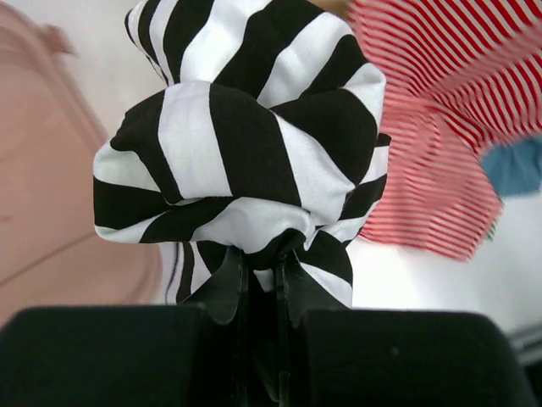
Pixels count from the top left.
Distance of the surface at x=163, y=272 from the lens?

The surface at x=163, y=272 sits about 33.5 centimeters away.

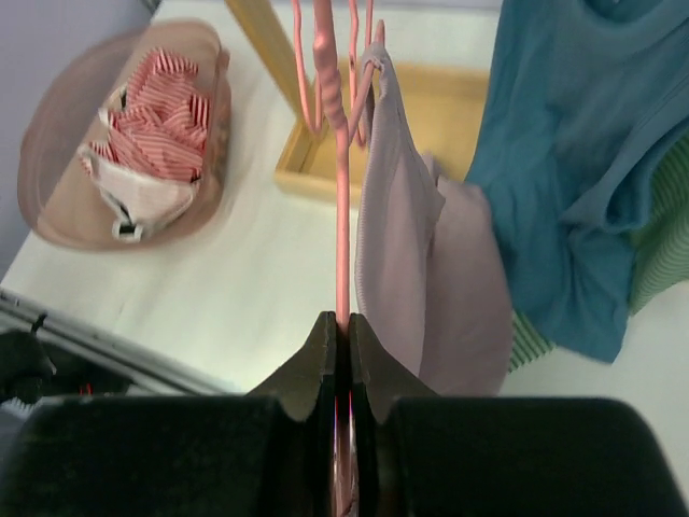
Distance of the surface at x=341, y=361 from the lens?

The surface at x=341, y=361 sits about 10.3 centimeters away.

